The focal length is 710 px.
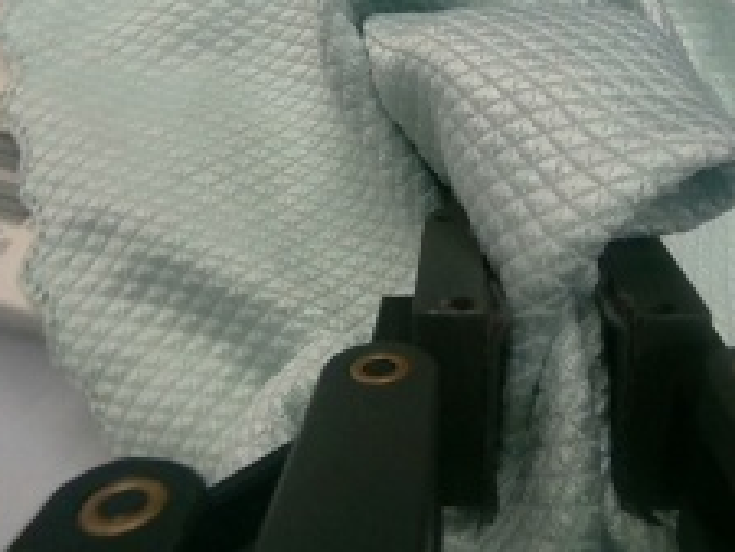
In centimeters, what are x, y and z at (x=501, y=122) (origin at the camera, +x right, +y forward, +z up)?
(1.7, 8.8, 1.9)

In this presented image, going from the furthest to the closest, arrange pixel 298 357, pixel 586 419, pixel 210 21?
pixel 210 21, pixel 298 357, pixel 586 419

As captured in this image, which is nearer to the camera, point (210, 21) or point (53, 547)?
point (53, 547)

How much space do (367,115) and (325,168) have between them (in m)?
0.010

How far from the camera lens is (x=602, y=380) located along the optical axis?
81 millimetres

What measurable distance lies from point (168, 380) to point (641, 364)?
6.2cm

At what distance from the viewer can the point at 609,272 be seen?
83 millimetres

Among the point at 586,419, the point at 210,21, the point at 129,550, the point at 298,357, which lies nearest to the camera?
the point at 129,550

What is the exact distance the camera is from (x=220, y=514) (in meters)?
0.067

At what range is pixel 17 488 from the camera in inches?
4.63

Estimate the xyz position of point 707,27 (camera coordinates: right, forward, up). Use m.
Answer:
(0.070, 0.137, 0.052)

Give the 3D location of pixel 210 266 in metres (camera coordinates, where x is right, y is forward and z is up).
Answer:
(-0.021, 0.104, 0.001)

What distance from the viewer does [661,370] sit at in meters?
0.074

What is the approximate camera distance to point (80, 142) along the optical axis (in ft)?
0.358

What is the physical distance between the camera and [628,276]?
8.1 centimetres

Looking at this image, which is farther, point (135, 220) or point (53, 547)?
point (135, 220)

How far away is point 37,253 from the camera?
10.5 cm

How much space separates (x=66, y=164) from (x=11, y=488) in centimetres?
5.0

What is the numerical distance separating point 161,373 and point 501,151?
0.054 meters

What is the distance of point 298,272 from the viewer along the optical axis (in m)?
0.106

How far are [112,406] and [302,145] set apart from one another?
0.046 metres

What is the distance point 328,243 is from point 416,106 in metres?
0.024
